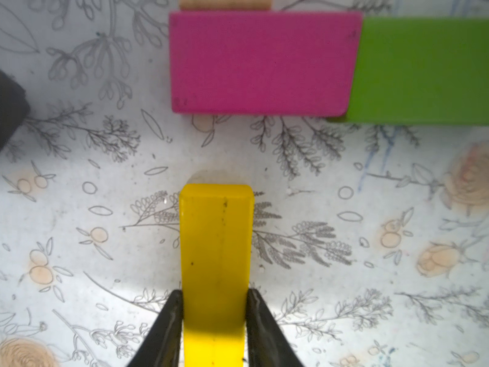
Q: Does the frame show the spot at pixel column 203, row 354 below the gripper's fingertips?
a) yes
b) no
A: a) yes
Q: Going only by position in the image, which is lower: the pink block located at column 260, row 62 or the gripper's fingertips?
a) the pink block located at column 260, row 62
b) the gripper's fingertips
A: b) the gripper's fingertips
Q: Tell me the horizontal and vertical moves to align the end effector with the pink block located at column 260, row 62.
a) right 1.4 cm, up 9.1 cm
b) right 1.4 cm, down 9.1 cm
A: a) right 1.4 cm, up 9.1 cm
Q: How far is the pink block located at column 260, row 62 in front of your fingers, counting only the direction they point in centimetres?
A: 1.3 cm.
